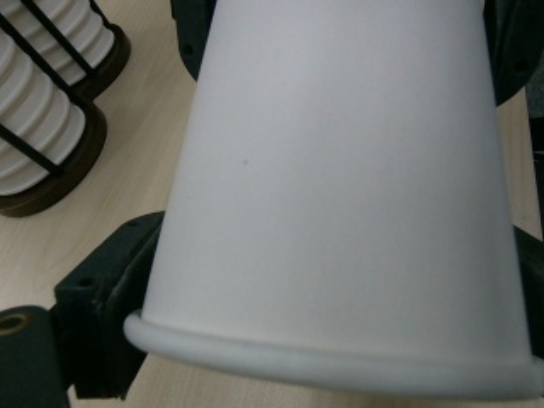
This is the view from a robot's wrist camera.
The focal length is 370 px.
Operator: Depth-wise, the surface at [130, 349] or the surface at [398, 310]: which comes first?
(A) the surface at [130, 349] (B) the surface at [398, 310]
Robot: B
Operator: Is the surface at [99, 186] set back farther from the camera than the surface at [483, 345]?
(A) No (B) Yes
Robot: B
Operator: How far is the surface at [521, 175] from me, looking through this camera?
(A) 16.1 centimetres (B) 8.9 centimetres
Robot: A
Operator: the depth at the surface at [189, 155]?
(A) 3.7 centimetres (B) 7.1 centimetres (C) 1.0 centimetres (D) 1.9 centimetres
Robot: B
